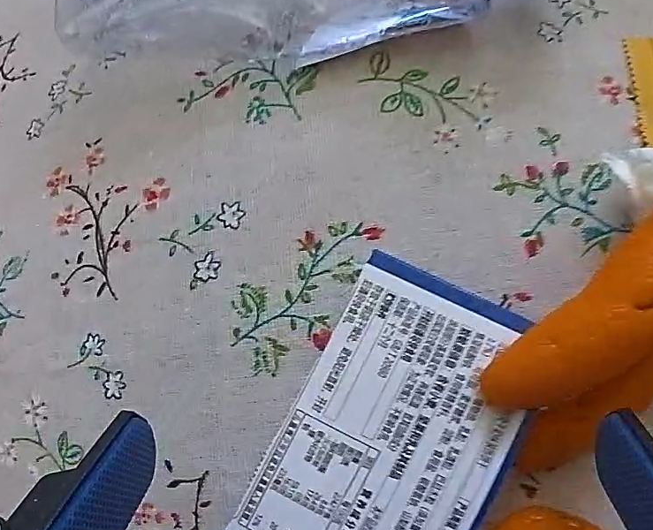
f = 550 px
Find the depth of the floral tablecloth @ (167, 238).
17.3 centimeters

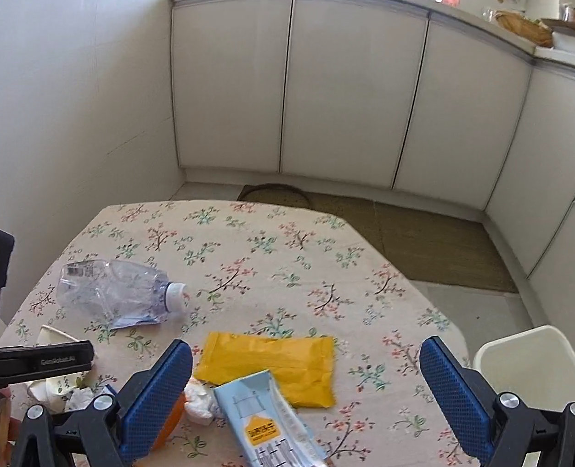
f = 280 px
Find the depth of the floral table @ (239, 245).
38.4 centimeters

